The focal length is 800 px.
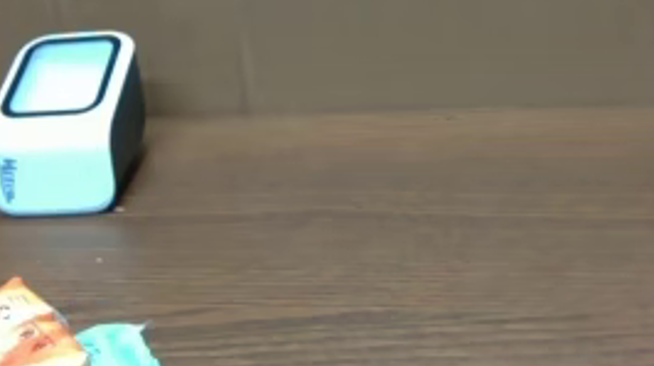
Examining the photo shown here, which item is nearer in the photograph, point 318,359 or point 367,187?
point 318,359

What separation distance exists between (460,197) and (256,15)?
224 mm

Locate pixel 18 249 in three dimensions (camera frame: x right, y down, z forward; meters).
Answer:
(-0.192, 0.041, 0.493)

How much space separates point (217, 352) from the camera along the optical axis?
0.391 meters

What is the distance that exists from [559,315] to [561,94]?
25.5 centimetres

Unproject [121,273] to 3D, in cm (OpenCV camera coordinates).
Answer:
(-11.9, 5.2, 46.0)

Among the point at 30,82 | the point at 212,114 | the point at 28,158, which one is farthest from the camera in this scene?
the point at 212,114

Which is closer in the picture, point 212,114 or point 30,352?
point 30,352

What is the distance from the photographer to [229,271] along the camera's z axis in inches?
17.84

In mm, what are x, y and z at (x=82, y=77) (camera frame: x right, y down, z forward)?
(-167, -72, 539)

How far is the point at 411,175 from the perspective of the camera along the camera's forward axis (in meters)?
0.531

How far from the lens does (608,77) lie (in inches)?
23.23

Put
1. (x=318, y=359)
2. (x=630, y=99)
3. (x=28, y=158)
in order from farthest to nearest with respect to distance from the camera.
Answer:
1. (x=630, y=99)
2. (x=28, y=158)
3. (x=318, y=359)

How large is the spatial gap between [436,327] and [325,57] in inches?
11.22

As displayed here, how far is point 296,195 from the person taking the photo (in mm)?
522

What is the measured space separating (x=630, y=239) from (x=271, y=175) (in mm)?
233

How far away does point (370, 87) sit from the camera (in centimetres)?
62.4

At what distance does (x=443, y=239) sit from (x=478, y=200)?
50 millimetres

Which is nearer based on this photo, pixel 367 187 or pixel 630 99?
pixel 367 187

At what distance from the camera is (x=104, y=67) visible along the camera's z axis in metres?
0.543

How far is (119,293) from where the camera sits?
0.443 meters

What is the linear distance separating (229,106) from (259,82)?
3.5 cm

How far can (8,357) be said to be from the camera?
19.3 cm
